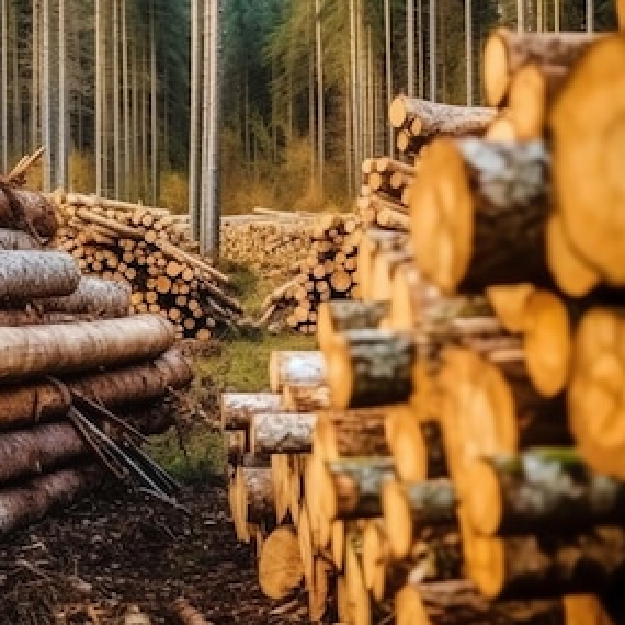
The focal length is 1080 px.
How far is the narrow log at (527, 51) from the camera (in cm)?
348.6
